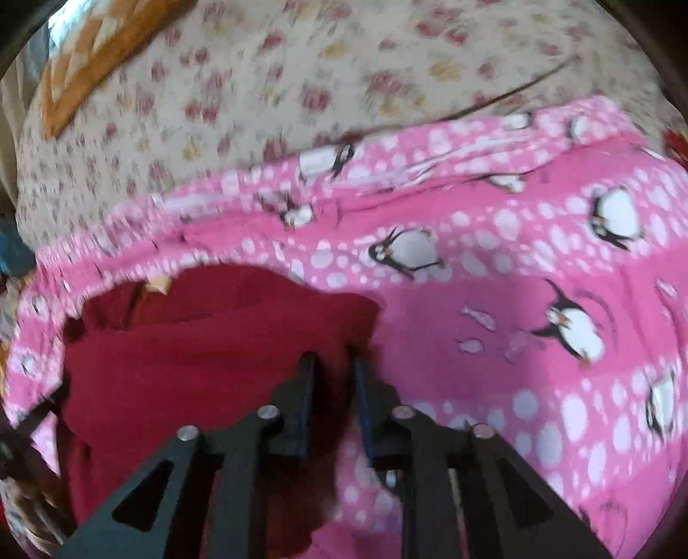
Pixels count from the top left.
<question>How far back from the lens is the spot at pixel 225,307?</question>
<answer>About 18.0 centimetres.</answer>
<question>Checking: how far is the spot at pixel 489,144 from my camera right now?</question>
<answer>About 16.0 centimetres.</answer>
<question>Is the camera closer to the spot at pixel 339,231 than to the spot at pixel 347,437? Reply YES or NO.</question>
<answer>NO.</answer>
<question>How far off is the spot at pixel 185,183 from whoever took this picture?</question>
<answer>About 22.7 centimetres.</answer>
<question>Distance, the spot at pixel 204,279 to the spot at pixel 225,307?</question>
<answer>About 4.8 centimetres.</answer>
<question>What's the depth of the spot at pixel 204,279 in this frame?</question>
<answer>About 20.7 centimetres.</answer>
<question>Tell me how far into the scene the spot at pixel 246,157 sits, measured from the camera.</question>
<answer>About 21.1 centimetres.</answer>
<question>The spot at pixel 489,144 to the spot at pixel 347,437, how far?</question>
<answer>About 22.9 centimetres.</answer>
